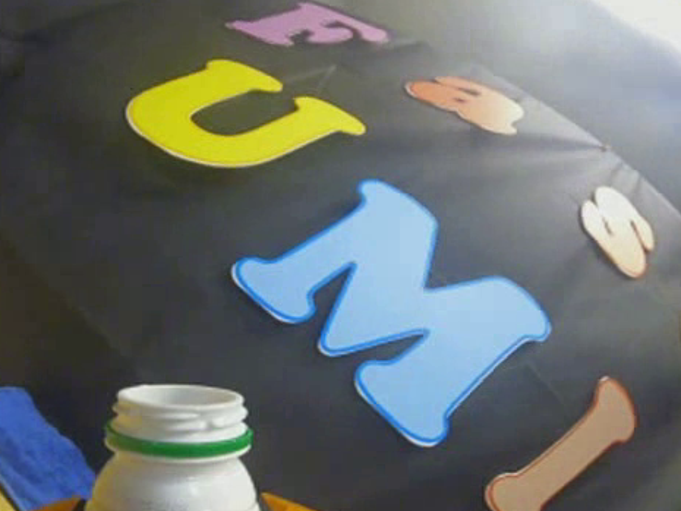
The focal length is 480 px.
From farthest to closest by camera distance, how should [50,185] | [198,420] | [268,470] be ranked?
[50,185] > [268,470] > [198,420]

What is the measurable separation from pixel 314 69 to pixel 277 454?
0.736m

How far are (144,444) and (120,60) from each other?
895mm

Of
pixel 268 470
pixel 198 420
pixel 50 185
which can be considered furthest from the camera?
pixel 50 185

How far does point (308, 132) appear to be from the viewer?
74.0cm

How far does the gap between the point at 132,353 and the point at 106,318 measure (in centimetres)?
6.6

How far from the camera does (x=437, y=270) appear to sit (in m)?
0.623

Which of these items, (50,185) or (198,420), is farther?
(50,185)

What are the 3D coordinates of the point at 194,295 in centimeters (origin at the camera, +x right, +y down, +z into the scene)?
(-17.5, 5.2, 55.9)

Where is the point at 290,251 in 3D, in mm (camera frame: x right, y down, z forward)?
(-62, -7, 607)

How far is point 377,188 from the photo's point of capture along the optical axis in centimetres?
68.0

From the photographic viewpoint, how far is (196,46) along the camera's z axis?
833mm

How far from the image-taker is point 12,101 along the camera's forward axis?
68.1 centimetres

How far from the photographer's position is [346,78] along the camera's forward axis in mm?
848

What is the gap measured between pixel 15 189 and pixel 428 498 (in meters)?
0.748

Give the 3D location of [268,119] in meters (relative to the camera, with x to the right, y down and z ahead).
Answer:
(-0.097, -0.251, 0.755)

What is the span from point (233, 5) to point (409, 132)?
503 mm

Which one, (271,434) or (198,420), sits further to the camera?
(271,434)

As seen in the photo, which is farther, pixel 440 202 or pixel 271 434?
pixel 440 202

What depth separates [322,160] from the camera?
0.707 meters

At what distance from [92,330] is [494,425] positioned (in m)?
0.506

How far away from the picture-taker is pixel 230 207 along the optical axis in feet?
2.093

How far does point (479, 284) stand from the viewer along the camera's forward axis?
2.046 feet
